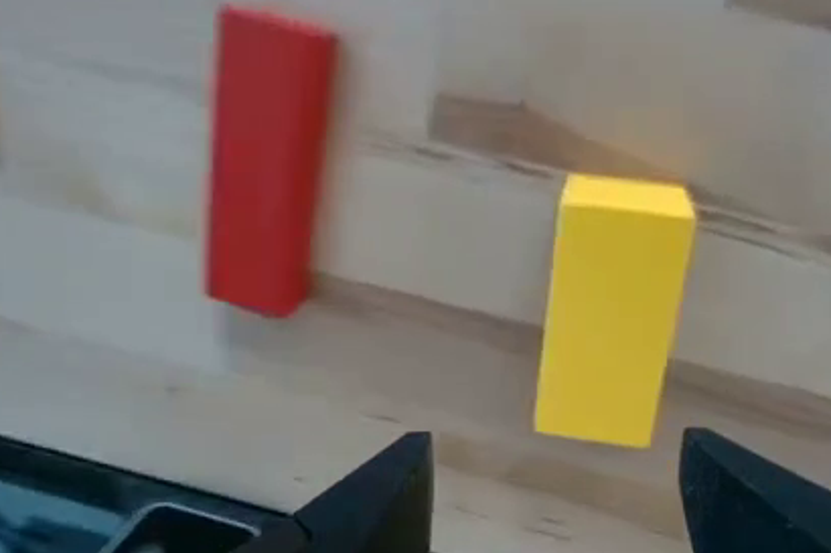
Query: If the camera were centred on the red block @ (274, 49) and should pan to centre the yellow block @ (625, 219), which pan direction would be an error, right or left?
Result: left
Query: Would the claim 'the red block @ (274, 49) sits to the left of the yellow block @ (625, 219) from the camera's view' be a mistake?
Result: no
